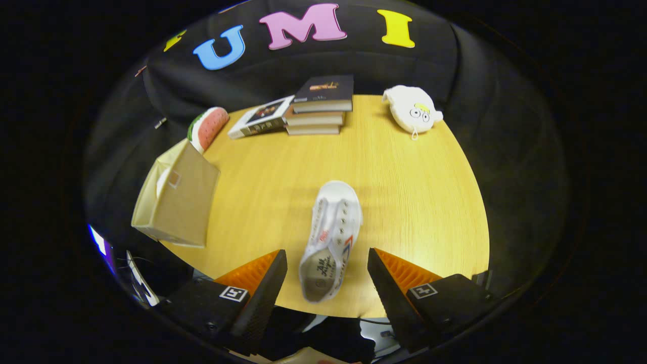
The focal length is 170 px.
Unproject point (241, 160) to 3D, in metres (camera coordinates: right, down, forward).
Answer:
(-0.279, -0.105, 0.477)

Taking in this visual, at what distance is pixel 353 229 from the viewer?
268mm

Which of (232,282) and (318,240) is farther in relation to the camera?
(318,240)

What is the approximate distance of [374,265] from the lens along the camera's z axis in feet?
0.418

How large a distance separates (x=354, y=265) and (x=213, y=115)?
84.5 centimetres

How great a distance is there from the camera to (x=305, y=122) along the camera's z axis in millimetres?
438

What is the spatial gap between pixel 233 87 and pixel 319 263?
0.996 metres

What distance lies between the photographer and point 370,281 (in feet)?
0.789

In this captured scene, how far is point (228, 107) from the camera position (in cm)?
73.9

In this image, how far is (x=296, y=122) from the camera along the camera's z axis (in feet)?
1.438

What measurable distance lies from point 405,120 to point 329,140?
0.227m

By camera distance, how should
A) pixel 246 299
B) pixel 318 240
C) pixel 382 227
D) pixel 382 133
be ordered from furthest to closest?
pixel 382 133
pixel 382 227
pixel 318 240
pixel 246 299

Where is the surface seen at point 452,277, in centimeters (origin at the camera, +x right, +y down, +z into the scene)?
(7.8, 6.4, 6.6)

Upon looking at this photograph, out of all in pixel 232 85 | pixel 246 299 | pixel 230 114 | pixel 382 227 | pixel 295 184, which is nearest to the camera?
pixel 246 299

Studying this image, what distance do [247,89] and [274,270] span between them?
0.958m

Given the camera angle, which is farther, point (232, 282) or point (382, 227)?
point (382, 227)

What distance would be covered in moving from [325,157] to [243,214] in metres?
0.264

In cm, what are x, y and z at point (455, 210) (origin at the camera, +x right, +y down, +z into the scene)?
(27.4, 5.4, 27.9)

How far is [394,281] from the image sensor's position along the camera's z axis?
3.41 inches

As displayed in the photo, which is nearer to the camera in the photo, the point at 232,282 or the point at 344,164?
the point at 232,282

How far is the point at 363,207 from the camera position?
12.81 inches

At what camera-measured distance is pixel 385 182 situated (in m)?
0.349

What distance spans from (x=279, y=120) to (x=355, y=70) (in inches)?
19.74
